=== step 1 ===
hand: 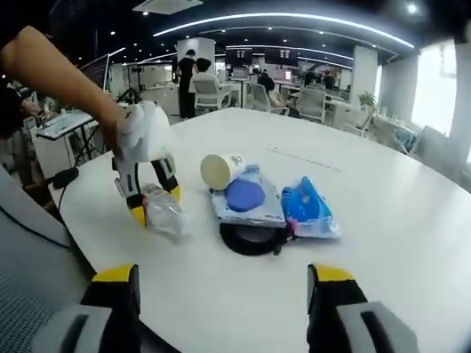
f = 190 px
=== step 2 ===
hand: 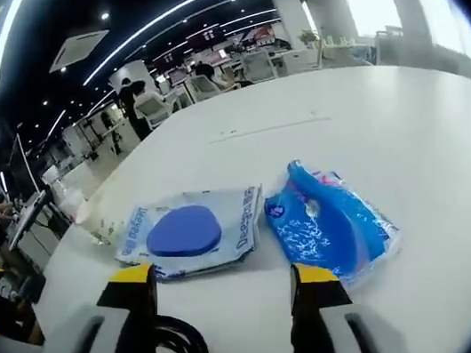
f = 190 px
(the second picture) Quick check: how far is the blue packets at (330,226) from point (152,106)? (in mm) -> 3023
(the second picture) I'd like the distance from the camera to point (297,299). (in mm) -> 73
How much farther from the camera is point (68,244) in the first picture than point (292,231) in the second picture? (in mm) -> 61
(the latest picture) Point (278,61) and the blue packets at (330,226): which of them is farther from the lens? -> point (278,61)
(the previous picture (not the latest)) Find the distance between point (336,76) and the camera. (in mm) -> 4457
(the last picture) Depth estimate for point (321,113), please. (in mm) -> 377
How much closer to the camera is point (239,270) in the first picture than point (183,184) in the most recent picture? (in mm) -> 106
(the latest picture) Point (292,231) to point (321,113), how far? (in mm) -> 318
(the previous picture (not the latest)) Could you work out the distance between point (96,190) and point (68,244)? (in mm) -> 173
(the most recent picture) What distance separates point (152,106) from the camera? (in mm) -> 2587
